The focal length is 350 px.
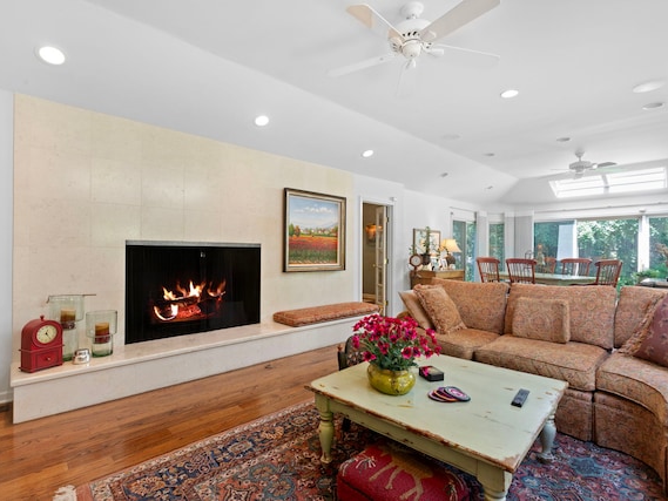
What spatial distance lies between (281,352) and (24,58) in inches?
128

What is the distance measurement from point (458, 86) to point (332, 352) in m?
3.10

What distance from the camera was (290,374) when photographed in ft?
11.1

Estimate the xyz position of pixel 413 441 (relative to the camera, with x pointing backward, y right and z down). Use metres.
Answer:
(-1.61, 0.37, 0.88)

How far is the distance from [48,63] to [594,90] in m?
4.61

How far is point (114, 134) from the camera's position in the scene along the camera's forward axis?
309 cm

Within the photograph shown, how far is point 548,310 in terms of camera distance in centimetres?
294

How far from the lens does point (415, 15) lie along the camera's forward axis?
2177mm

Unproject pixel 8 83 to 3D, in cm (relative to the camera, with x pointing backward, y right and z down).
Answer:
(-255, -240, -123)

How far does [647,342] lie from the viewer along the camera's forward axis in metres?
2.44

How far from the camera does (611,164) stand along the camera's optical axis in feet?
16.7

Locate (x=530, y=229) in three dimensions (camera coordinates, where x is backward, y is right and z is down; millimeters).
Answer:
(-8535, 4771, -515)

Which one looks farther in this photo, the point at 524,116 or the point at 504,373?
the point at 524,116

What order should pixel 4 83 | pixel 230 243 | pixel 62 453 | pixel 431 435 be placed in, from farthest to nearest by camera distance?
pixel 230 243
pixel 4 83
pixel 62 453
pixel 431 435

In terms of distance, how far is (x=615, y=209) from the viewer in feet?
24.2

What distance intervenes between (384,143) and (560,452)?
377 cm

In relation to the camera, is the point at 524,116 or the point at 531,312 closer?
the point at 531,312

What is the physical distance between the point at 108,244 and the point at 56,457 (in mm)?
1697

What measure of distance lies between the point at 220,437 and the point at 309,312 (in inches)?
87.4

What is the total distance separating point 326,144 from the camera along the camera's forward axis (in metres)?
4.39

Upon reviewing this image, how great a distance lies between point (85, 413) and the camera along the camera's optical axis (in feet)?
8.27

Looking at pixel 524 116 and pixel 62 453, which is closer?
pixel 62 453

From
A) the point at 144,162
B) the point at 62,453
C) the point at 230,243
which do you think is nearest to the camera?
the point at 62,453
